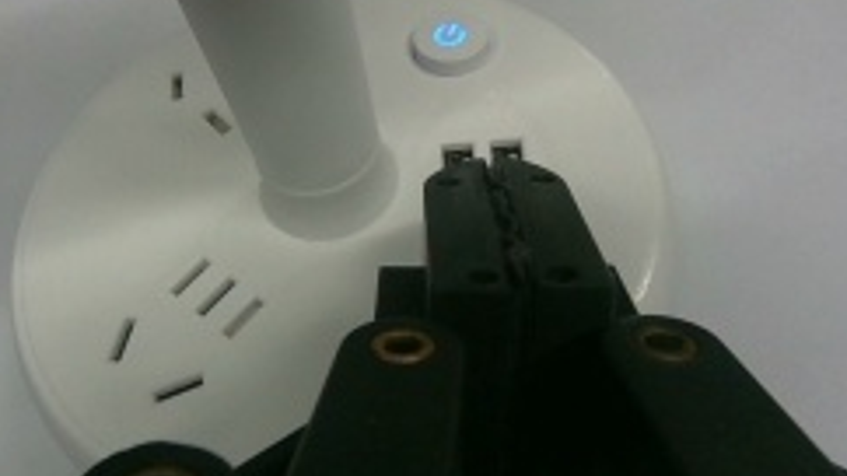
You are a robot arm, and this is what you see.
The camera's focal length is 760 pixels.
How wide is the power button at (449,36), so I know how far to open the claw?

1.4 cm

